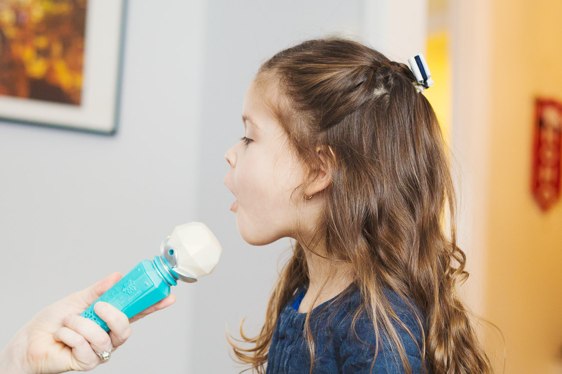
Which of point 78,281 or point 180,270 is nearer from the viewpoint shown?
point 180,270

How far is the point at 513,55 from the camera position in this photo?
3181mm

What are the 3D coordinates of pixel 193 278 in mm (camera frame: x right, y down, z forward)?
(-89, 94, 789)

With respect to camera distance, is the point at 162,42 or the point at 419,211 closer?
the point at 419,211

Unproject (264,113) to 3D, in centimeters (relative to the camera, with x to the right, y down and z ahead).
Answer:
(-2, -9, 98)

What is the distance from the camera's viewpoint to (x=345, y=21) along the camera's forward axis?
5.64 feet

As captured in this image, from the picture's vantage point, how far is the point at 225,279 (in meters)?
2.08

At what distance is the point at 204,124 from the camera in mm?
2351

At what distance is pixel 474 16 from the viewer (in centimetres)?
311

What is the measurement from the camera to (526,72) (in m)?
3.22

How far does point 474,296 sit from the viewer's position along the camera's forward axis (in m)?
2.79

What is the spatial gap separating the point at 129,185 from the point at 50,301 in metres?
0.40

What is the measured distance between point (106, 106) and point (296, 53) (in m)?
1.35

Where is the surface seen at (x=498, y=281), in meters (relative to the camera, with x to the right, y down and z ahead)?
(0.85, 0.37, 3.04)

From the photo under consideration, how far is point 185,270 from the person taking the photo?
2.57 feet

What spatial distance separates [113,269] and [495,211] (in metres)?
1.58

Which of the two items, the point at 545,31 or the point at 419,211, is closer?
the point at 419,211

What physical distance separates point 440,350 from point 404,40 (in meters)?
0.91

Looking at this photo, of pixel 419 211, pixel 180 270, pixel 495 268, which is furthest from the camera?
pixel 495 268

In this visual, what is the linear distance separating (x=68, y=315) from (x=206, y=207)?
140 cm

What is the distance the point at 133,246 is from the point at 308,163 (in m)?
1.41

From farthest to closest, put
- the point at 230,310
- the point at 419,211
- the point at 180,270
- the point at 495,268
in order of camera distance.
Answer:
1. the point at 495,268
2. the point at 230,310
3. the point at 419,211
4. the point at 180,270

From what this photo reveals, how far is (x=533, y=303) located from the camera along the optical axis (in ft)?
10.3
